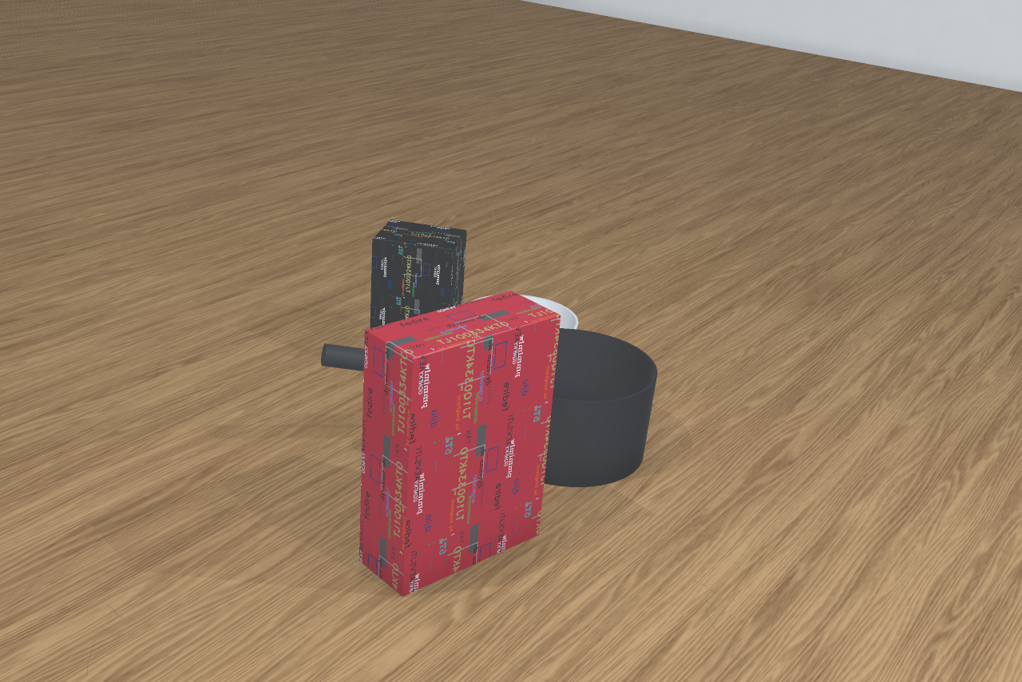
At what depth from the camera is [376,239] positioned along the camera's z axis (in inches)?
49.51

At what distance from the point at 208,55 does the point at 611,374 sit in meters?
1.917

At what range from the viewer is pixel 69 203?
1.781m

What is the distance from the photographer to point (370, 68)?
9.258ft

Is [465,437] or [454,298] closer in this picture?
[465,437]

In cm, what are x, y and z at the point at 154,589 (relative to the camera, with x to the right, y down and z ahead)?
(-29.0, 20.2, 94.9)

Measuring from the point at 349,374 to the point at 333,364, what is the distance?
227 millimetres

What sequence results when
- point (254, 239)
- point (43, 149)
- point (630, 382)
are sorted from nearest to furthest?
1. point (630, 382)
2. point (254, 239)
3. point (43, 149)

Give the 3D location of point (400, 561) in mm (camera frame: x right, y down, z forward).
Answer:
(-90, 180, 953)

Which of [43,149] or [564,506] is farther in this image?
[43,149]

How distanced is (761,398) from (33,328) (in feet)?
2.806

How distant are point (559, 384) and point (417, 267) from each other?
0.201 meters

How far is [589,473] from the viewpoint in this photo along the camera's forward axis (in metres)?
1.136

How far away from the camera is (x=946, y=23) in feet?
10.569

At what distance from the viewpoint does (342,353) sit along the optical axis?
43.32 inches

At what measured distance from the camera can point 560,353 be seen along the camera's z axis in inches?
49.63

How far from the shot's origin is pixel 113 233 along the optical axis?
167.7cm

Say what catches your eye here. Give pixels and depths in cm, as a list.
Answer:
- box (454, 436): 93.5 cm
